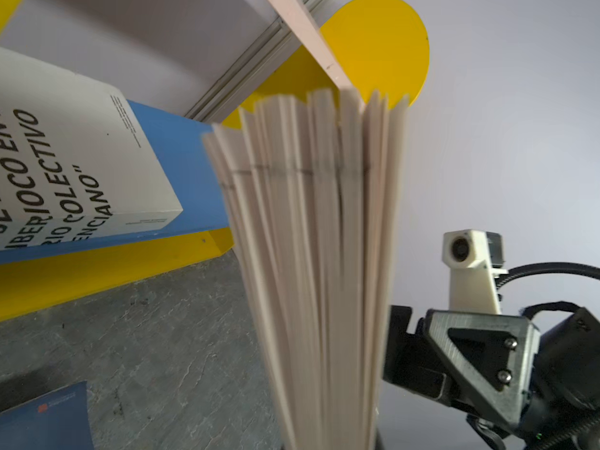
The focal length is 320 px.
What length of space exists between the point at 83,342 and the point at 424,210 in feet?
2.00

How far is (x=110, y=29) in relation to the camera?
1.883 ft

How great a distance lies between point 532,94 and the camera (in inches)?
23.00

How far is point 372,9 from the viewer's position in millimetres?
534

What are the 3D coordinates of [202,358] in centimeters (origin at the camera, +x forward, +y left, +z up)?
(52.3, 15.2, -20.1)

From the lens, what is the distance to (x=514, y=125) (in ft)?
1.96

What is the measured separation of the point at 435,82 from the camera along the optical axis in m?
0.65

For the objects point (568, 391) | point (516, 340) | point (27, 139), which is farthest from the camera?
point (27, 139)

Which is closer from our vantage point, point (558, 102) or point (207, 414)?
point (207, 414)

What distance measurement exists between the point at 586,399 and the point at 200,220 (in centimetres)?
44.8

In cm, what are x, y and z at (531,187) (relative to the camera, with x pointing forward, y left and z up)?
(59.1, -44.5, 6.8)

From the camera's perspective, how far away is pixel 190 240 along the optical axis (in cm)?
63.3

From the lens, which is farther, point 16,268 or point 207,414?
point 207,414

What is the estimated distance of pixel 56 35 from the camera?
54.1cm

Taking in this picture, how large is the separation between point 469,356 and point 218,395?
419 mm

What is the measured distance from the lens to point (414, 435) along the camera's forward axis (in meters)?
0.70

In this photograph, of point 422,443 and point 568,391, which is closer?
point 568,391

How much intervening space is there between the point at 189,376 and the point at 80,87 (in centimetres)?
37.1

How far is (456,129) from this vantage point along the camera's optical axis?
638 mm

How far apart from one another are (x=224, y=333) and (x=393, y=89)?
0.49m

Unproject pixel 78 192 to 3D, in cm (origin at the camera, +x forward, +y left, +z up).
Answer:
(28.2, 18.1, 2.5)

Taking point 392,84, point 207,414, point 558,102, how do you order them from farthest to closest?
1. point 558,102
2. point 392,84
3. point 207,414

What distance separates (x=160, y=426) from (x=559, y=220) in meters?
0.73
